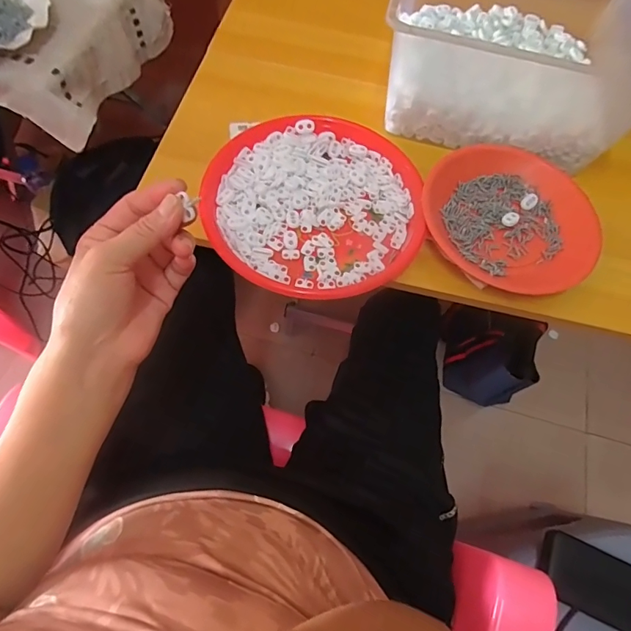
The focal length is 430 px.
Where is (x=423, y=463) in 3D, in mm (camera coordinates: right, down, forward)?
(121, 166, 486)

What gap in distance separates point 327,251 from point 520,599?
0.349m

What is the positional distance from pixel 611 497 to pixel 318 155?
873 millimetres

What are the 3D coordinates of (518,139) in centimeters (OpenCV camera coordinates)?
(23.3, -20.2, 49.7)

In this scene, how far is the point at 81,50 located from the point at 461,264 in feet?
1.836

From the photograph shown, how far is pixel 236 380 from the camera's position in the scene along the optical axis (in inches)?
22.32

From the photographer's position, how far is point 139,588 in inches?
10.79

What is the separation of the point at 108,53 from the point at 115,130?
292mm

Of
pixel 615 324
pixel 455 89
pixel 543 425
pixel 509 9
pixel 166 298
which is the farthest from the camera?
pixel 543 425

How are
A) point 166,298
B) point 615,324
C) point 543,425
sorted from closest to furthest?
1. point 166,298
2. point 615,324
3. point 543,425

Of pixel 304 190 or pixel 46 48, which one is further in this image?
pixel 46 48

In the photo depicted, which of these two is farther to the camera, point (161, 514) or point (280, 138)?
point (280, 138)

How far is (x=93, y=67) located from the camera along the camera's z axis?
1.947 ft

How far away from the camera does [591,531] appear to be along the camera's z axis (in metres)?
0.571

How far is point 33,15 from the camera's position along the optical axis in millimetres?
562

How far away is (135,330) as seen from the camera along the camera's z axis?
0.911 feet

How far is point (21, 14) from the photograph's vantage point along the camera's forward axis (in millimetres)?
558

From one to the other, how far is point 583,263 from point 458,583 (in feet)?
1.134

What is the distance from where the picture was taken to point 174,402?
0.462 metres

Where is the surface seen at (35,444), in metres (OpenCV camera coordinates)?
(-0.176, 0.081, 0.272)

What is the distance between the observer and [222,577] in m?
0.303

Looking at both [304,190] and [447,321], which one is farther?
[447,321]

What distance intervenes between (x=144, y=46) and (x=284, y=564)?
744 millimetres
